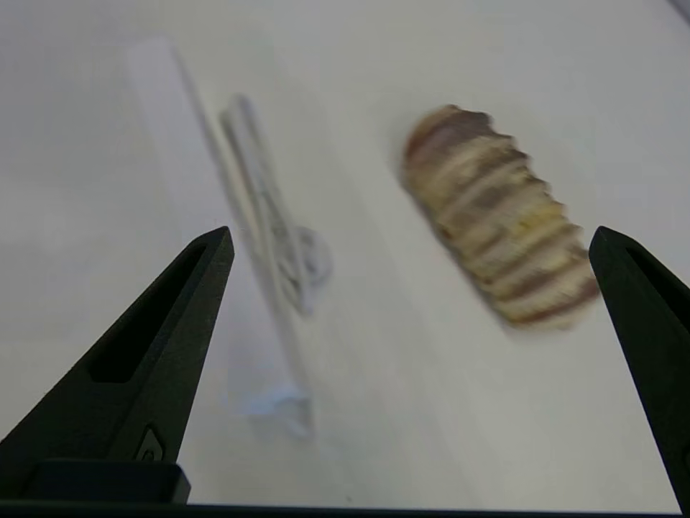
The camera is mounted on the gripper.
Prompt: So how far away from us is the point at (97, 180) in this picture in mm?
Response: 314 mm.

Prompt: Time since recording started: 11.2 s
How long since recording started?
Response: 11.2 seconds

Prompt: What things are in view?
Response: A ridged brown and tan object, a bundled pale cord, a long white strip-like object and two black gripper fingers are in view on a white surface.

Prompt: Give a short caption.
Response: A robot gripper hovers over a white surface holding a ridged brown object, a pale cord and a long white item.

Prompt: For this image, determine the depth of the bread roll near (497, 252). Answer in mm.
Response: Somewhere near 278 mm.

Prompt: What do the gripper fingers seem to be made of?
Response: They seem to be made of black plastic.

